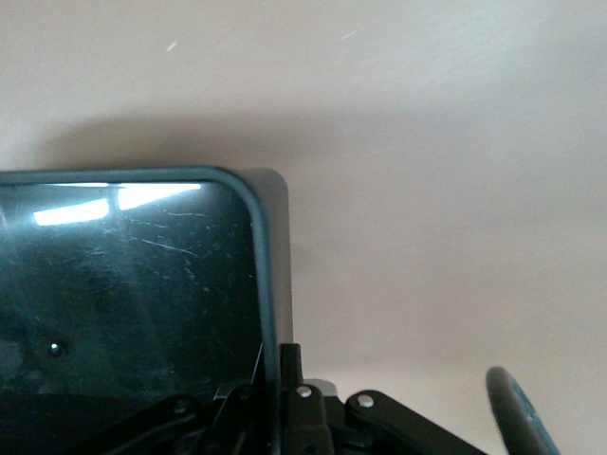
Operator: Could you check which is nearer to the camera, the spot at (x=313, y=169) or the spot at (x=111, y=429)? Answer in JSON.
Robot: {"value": "spot at (x=111, y=429)"}
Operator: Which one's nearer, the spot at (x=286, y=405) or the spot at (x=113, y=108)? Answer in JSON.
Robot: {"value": "spot at (x=286, y=405)"}
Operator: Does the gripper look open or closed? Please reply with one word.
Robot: Open
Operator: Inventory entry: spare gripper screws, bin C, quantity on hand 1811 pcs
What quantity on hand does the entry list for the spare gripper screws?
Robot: 1811 pcs
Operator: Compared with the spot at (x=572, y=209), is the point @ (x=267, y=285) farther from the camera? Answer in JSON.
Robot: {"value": false}
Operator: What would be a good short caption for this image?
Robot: Black gripper parts beside a dark, shiny panel on a pale background.
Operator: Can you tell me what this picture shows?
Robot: A rounded-corner object with a dark, scratched, glossy face sits against a plain pale surface, with black gripper parts at the bottom edge.
